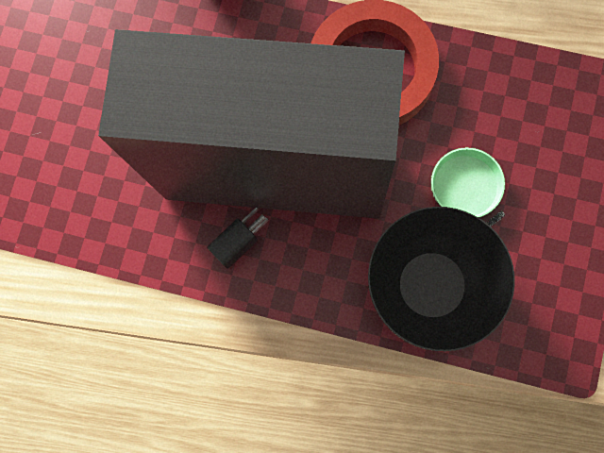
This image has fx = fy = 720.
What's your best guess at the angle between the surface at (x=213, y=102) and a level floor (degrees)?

0

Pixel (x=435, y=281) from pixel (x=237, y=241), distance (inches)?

6.6

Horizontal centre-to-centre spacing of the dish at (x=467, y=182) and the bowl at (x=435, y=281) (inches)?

3.5

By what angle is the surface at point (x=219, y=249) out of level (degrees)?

0

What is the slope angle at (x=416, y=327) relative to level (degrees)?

47

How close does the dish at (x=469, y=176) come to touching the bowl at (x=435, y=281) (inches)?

0.6

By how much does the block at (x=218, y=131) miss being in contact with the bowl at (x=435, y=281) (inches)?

0.6

